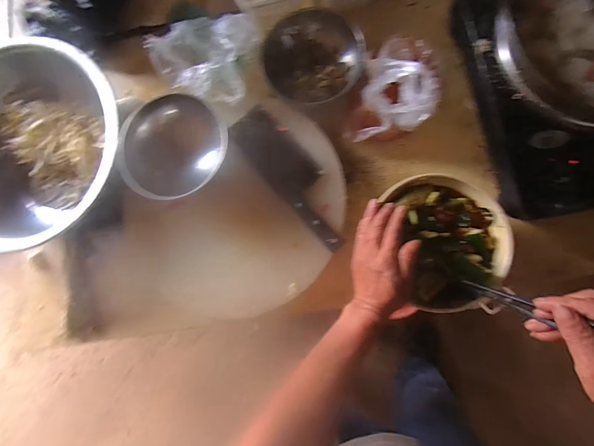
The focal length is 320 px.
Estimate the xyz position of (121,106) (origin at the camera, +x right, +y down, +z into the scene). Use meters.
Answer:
(-0.335, -0.223, 0.607)

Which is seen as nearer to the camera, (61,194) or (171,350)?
(61,194)

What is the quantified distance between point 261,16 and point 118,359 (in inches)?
59.63

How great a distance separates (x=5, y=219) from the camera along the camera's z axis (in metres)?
0.591

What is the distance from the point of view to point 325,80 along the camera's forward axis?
0.554 meters

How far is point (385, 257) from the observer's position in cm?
42.5

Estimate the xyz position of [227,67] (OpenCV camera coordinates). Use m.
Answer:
(-0.119, -0.267, 0.545)

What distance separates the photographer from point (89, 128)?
606mm

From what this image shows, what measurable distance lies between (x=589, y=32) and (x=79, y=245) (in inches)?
32.99

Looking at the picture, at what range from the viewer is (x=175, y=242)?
22.25 inches

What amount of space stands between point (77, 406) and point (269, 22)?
1.736 meters

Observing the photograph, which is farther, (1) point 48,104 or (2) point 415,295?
(1) point 48,104

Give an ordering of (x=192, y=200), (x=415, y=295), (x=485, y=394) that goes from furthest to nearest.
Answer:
(x=485, y=394) → (x=192, y=200) → (x=415, y=295)

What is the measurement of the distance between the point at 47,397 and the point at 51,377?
0.338 feet

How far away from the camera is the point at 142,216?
56.6 cm

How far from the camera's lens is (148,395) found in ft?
4.605

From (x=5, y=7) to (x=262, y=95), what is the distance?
2.839 feet

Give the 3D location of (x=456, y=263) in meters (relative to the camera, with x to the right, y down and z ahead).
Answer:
(0.230, 0.059, 0.460)

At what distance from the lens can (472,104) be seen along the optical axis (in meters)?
0.549

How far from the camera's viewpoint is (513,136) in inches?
18.25

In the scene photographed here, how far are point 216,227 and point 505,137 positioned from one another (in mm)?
479

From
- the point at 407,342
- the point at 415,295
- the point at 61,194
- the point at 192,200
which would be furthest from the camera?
the point at 407,342
